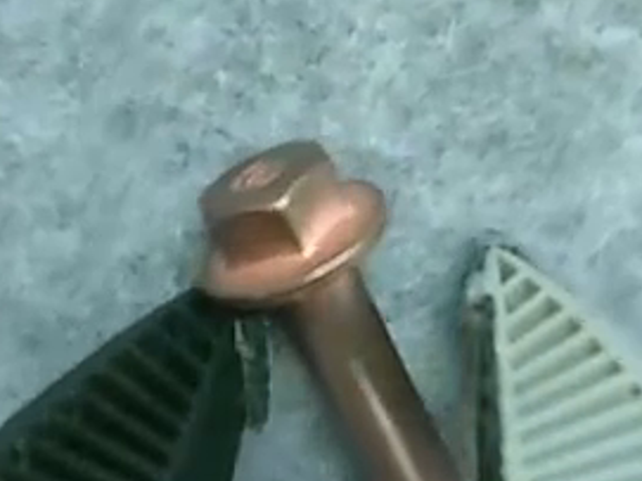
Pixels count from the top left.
How far away from the viewer does the bolt at column 358, row 394 sit?
A: 178 mm B: 51 mm C: 117 mm D: 77 mm
Answer: C
How far away from the viewer does the spot at pixel column 491, row 420 sit?
A: 481 mm B: 173 mm C: 104 mm D: 288 mm
Answer: C
How far away from the viewer does the spot at pixel column 13, row 377 sit?
A: 180 mm B: 120 mm
Answer: B
